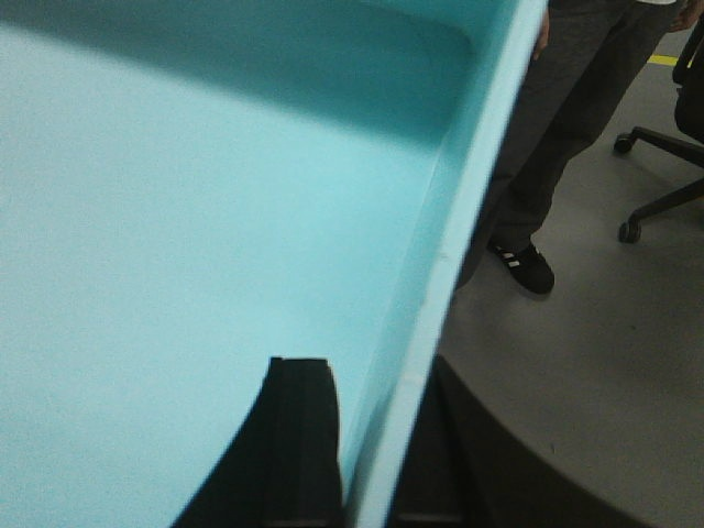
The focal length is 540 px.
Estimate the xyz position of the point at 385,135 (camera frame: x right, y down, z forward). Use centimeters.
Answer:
(1.2, -4.0, 19.6)

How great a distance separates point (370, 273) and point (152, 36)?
121mm

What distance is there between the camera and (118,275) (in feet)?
0.63

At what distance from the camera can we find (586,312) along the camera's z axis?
55.64 inches

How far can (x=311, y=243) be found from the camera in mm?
193

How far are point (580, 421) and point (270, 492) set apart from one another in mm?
1338

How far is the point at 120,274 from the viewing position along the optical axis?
7.56 inches

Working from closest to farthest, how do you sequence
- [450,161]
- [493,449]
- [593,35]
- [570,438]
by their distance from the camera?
[493,449]
[450,161]
[593,35]
[570,438]

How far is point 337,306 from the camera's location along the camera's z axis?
188 millimetres

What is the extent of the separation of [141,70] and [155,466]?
13.9 centimetres

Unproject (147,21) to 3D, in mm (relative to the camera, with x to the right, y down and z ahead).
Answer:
(-76, -85, 206)

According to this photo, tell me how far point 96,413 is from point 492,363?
123.3 centimetres

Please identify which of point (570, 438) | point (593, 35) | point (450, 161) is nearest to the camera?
point (450, 161)

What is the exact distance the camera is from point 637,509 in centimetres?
115.8

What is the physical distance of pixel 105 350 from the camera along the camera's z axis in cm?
18.9

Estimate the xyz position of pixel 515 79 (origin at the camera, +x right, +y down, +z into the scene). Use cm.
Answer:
(3.4, -3.6, 11.6)

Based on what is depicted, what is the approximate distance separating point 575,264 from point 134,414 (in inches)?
58.50

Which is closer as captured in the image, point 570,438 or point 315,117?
point 315,117

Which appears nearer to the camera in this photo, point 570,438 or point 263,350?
point 263,350

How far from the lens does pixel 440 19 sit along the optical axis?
0.19m

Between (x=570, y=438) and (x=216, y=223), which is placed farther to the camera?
(x=570, y=438)

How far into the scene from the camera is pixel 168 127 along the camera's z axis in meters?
0.20

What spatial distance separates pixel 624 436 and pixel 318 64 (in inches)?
51.58
